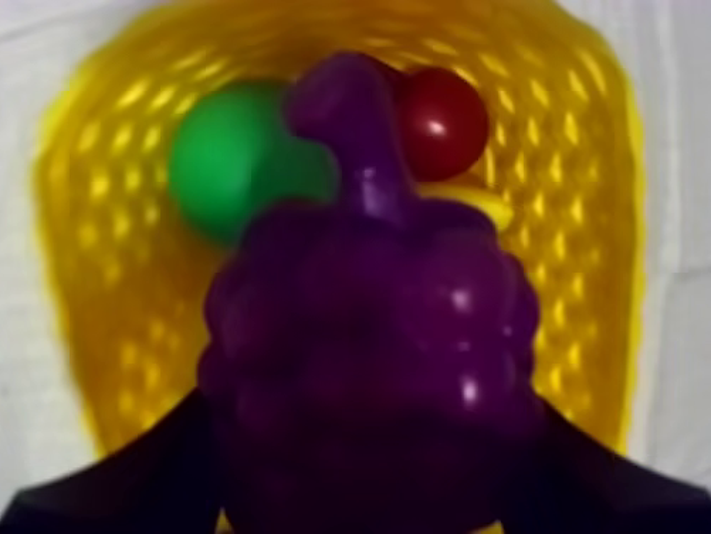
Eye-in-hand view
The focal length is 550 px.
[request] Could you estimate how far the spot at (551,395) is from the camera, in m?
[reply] Roughly 0.221 m from the viewpoint.
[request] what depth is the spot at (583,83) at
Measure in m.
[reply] 0.164 m from the camera.
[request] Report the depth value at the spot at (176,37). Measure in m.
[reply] Its depth is about 0.151 m.
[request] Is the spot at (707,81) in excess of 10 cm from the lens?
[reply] Yes.
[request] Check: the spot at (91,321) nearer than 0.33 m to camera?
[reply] Yes.
